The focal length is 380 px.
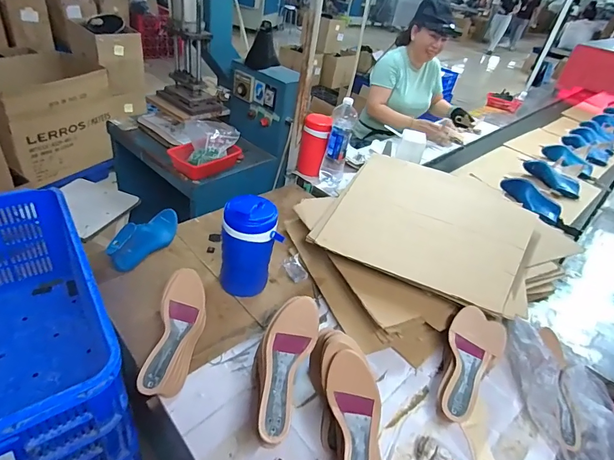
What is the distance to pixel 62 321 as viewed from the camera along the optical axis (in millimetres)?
1031

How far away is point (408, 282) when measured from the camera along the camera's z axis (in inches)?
37.29

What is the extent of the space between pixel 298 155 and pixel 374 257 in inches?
24.45

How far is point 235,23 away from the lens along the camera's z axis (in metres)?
1.42

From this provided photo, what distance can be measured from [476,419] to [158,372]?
2.087 feet

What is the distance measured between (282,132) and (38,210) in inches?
31.78

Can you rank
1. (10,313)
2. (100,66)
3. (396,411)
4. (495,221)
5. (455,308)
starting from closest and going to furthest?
(396,411), (455,308), (10,313), (495,221), (100,66)

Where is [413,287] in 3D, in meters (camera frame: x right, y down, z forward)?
(0.259, 0.135, 0.943)

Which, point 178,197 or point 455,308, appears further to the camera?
point 178,197

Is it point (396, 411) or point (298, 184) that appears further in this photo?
point (298, 184)

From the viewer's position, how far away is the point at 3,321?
1.00 metres

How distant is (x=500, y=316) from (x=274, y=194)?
0.81 meters

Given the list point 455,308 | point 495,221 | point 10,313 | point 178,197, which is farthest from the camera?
point 178,197

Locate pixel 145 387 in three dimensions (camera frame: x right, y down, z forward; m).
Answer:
(-0.290, 0.279, 0.691)

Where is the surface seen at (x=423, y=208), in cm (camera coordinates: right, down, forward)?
(37.2, -7.3, 121.0)

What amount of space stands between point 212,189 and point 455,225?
0.81 meters

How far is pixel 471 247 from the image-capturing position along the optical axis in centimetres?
108.3

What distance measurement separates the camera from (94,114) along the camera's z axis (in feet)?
7.74

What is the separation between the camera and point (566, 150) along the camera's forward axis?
201.8 cm

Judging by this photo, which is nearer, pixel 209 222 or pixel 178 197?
pixel 209 222

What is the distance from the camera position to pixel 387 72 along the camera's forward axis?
1814 mm

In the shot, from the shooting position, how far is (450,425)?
0.78 m

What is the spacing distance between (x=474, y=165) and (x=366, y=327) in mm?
1264
